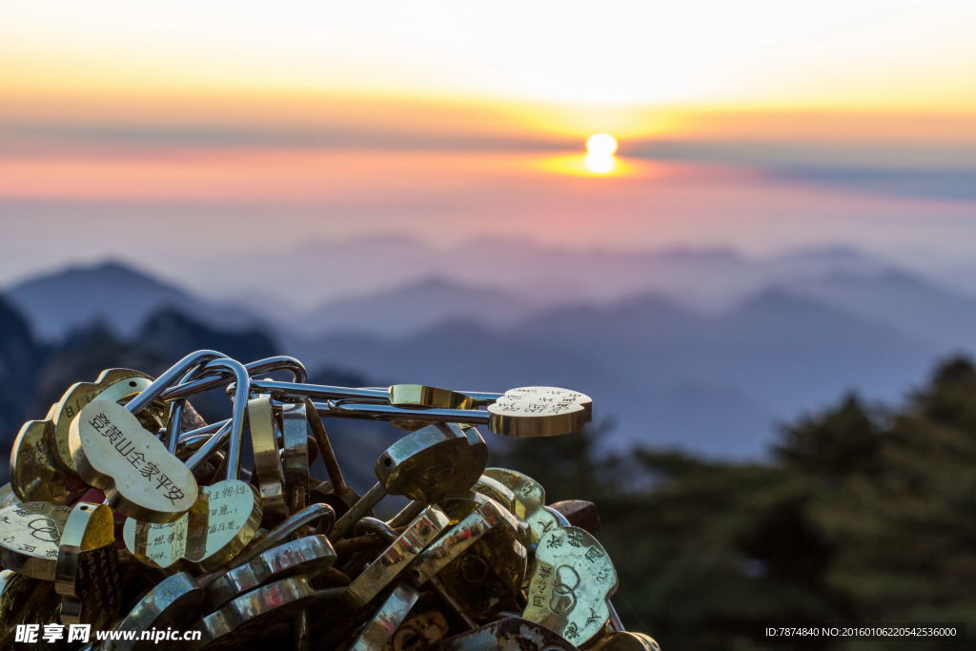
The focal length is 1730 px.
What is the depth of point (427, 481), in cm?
74.5
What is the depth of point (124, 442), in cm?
72.5
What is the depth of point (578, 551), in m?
0.79
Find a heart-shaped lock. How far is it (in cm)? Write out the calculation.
Pixel: (212, 506)
Edge pixels: (169, 565), (247, 374)
Size in pixels = sqrt((247 - 169)^2 + (565 - 374)^2) = 206 px
Physical size: about 8.5 cm
Distance from the camera = focal length * physical size / size in pixels = 1730 * 8.5 / 206 = 71.4 cm
